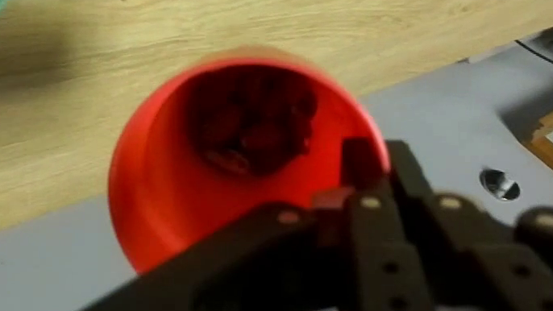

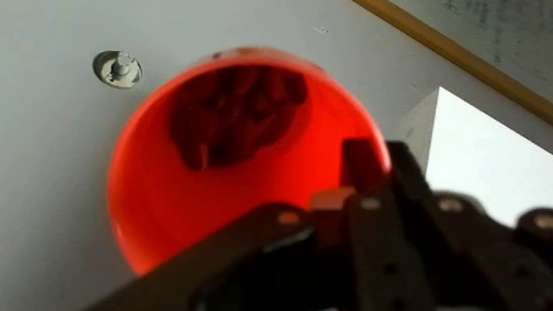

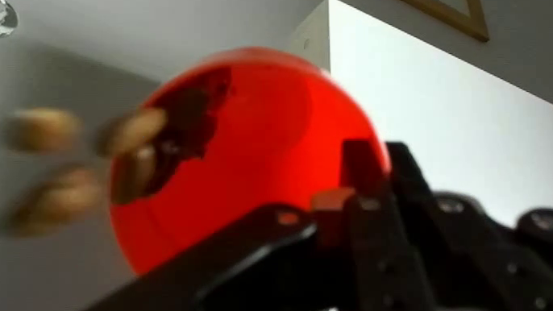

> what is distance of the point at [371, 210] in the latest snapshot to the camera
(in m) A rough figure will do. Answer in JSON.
{"answer_m": 0.13}
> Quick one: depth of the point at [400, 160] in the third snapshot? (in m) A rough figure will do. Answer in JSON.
{"answer_m": 0.15}
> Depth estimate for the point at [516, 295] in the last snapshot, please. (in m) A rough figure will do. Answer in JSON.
{"answer_m": 0.09}
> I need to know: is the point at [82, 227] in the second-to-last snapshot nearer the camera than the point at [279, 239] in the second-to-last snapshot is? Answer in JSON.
{"answer": false}
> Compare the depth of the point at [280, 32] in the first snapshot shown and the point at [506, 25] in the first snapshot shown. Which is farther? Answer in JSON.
{"answer": "point at [506, 25] in the first snapshot shown"}
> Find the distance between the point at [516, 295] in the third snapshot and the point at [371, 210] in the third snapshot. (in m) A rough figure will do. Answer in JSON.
{"answer_m": 0.04}
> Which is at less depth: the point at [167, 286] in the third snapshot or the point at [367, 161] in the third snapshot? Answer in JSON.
{"answer": "point at [167, 286] in the third snapshot"}
